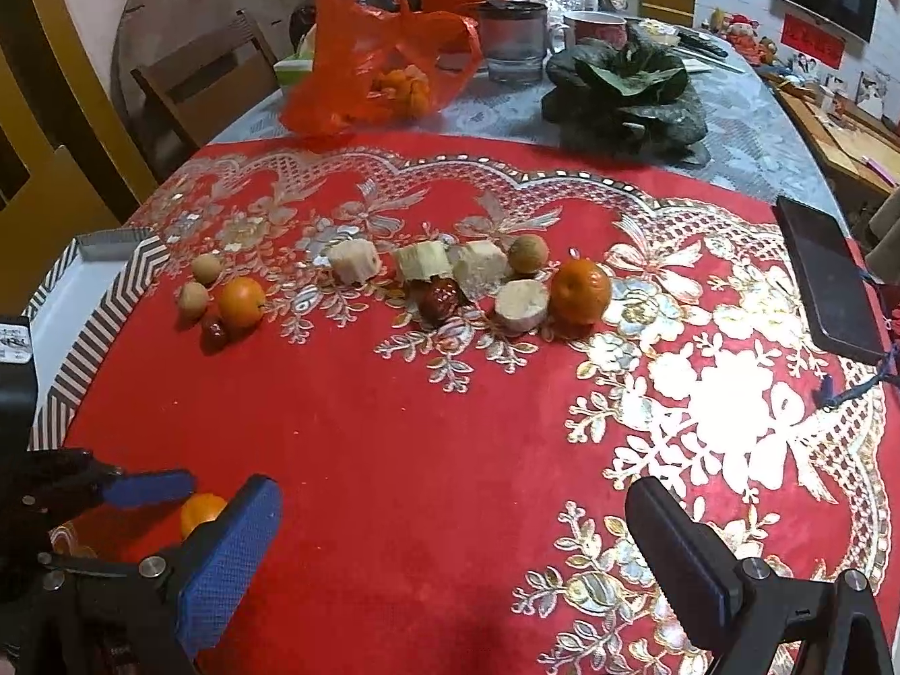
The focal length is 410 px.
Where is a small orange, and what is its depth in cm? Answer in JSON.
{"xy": [582, 284], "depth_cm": 20.7}
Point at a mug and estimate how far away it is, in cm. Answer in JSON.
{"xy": [582, 25], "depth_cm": 37.6}
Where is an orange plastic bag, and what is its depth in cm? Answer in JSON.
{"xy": [418, 77], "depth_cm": 41.1}
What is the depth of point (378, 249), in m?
0.284
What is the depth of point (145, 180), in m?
0.721
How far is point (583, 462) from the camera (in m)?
0.188
